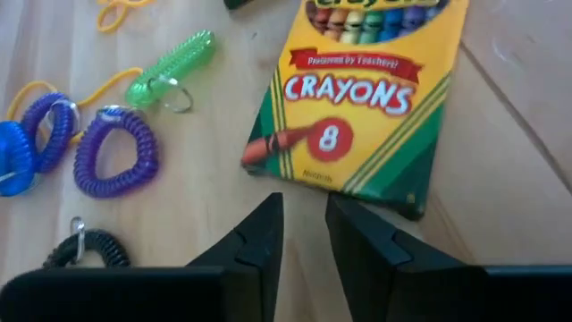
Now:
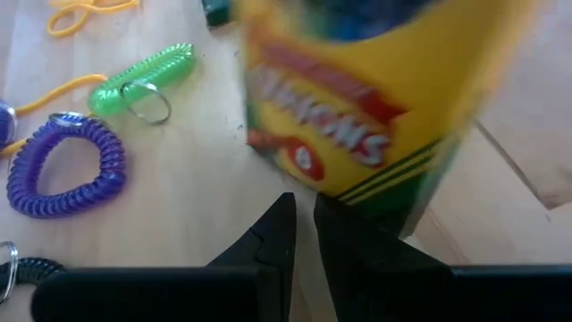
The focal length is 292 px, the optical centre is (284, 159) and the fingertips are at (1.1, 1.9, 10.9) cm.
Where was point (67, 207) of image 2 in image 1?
[115, 189]
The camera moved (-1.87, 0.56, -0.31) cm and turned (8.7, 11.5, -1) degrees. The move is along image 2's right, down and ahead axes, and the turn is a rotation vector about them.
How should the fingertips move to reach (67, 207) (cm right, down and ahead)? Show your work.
In image 1: (115, 189)
Lens distortion: small
Corrected for the turn = (115, 189) rotated by (-8.7, -11.5, 1) degrees = (17, 240)
Parallax in x = 17 - 67 = -50 px
Pixels from centre = 17 - 284 = -267 px
Depth = (focal length · move right - pixels from centre · move ahead) / parallax = (292 · (-1.87) - (-267) · (-0.31)) / (-50) = (-546.04 - 82.77) / (-50) = -628.81 / (-50) = 12.6 cm
Right of the camera = (x - centre x) · depth / focal length = (67 - 284) · 12.6 / 292 = -9.4 cm
Down from the camera = (y - centre y) · depth / focal length = (207 - 159) · 12.6 / 292 = 2.1 cm
From the fingertips = (right, down, depth) - fingertips = (-9.4, 2.1, 12.6) - (1.1, 1.9, 10.9) = (-10.5, 0.2, 1.7) cm
Between the fingers? no
